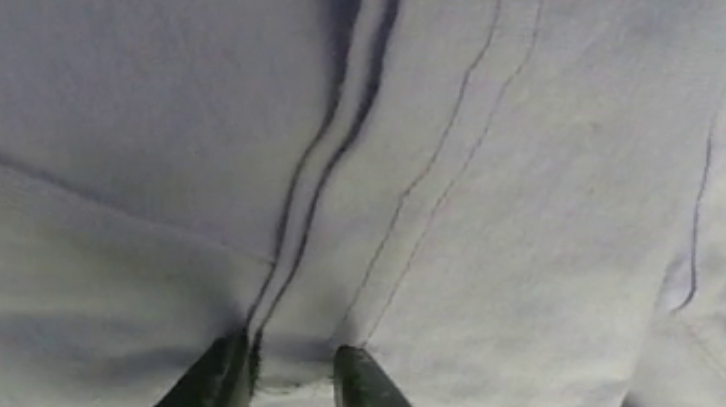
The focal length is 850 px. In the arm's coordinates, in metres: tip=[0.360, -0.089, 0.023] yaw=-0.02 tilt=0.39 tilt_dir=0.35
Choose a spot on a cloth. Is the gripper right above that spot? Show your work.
Cloth: pixel (538, 66)
Where the gripper would land: (289, 361)
Offset right in the image: about 0.032 m
Offset up in the image: about 0.059 m
Image right, in the arm's axes = (cos(yaw), sin(yaw)) = (cos(-0.02), sin(-0.02)) = (1.000, -0.020)
Image up, in the arm's axes = (-sin(yaw), cos(yaw)) = (0.020, 1.000)
Move = offset right * image right + offset up * image up = 0.032 * (1.000, -0.020) + 0.059 * (0.020, 1.000) = (0.033, 0.058) m
Target = tip + move = (0.360, -0.089) + (0.033, 0.058) = (0.393, -0.031) m
Distance to move = sqrt(0.033^2 + 0.058^2) = 0.067 m
Lined up (within 0.02 m)? 0.067 >= 0.02, so no
